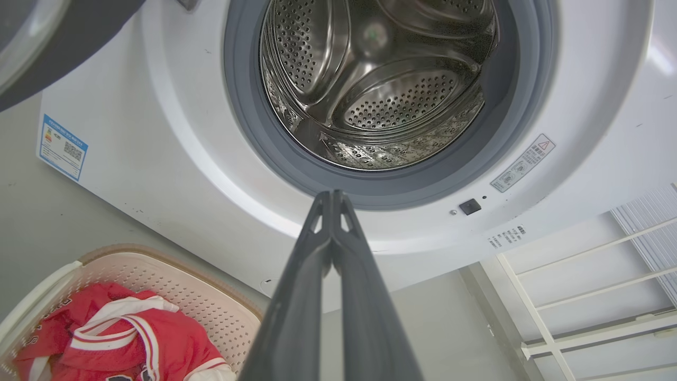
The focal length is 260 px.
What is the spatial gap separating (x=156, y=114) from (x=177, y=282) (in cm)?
24.6

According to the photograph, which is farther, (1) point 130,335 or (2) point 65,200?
(2) point 65,200

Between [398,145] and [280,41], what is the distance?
0.397 meters

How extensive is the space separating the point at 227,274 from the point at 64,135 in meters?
0.361

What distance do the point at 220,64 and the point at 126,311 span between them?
1.126 feet

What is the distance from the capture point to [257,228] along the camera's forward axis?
0.417m

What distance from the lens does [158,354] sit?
0.326 m

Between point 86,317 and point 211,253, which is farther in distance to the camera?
point 211,253

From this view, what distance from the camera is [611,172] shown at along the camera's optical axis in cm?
27.5

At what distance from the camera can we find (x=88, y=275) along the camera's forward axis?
0.328 metres

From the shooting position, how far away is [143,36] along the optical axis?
10.33 inches

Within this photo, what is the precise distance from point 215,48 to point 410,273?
0.425 m

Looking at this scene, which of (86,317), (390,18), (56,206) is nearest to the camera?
(86,317)

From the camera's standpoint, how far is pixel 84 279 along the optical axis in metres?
0.324

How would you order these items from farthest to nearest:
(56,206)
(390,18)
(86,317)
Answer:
1. (390,18)
2. (56,206)
3. (86,317)

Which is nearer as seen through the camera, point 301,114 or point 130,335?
point 130,335

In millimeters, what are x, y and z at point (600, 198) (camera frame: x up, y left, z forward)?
(-20, -315, 296)

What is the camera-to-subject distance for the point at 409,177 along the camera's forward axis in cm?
38.6

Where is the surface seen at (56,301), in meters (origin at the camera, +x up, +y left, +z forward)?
(-0.144, 0.338, 0.290)

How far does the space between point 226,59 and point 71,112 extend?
248 millimetres

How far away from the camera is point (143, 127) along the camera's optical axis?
1.078ft

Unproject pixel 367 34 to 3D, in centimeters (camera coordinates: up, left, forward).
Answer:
(34.1, -7.0, 59.1)

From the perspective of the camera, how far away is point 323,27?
59.9 centimetres
